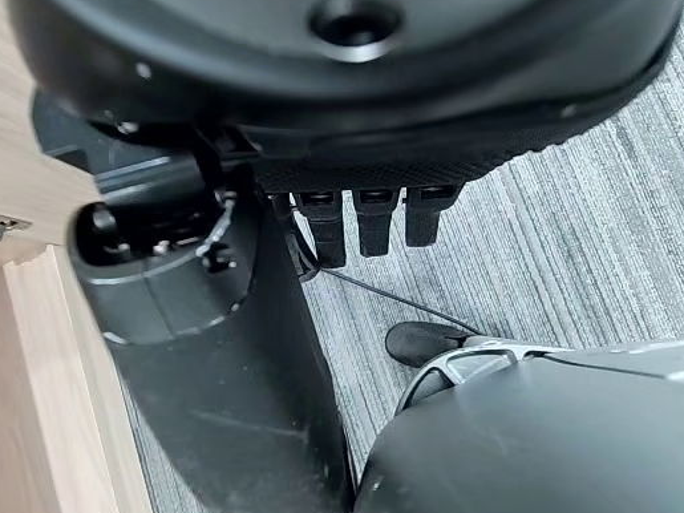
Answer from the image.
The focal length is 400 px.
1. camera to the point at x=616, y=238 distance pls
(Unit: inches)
21.1 inches
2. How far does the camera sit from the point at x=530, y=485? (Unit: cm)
8.2 centimetres
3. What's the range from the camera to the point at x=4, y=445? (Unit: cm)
57.5 centimetres
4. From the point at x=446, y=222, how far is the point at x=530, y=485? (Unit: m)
0.523 metres
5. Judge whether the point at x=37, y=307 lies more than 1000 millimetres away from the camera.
no
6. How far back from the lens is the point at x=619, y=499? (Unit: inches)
2.9 inches
